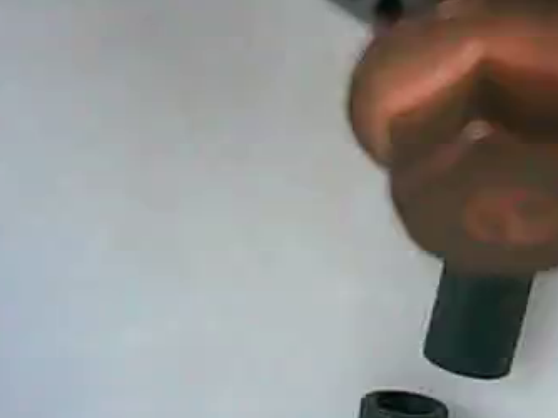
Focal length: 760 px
distance camera the surface at column 5, row 119
Answer: about 303 millimetres
how far away is the surface at column 211, row 236 from the surface at column 253, row 303
Answer: about 32 millimetres
Tell me the distance between the camera and the surface at column 161, row 402.
Answer: about 302 millimetres
I want to know how far the surface at column 211, row 236 is from the camera.
Answer: about 311 millimetres
